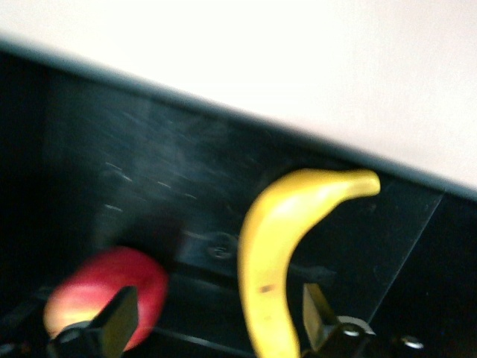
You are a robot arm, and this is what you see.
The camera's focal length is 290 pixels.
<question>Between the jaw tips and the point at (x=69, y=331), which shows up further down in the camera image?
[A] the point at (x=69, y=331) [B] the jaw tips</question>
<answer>[A] the point at (x=69, y=331)</answer>
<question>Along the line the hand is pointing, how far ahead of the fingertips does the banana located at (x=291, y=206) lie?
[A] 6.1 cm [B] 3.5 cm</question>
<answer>[B] 3.5 cm</answer>
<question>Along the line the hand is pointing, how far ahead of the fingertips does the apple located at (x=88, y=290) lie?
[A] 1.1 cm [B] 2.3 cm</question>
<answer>[B] 2.3 cm</answer>
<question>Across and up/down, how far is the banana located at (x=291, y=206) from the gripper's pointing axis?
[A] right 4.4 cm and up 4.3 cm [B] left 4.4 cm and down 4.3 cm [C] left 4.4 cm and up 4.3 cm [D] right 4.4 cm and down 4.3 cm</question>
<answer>[A] right 4.4 cm and up 4.3 cm</answer>
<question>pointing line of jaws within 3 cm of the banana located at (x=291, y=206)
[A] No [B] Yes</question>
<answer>[A] No</answer>
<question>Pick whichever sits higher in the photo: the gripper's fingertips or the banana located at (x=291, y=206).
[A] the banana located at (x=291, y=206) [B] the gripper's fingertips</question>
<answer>[A] the banana located at (x=291, y=206)</answer>
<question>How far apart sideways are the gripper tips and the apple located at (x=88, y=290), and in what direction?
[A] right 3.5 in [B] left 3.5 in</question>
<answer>[B] left 3.5 in</answer>
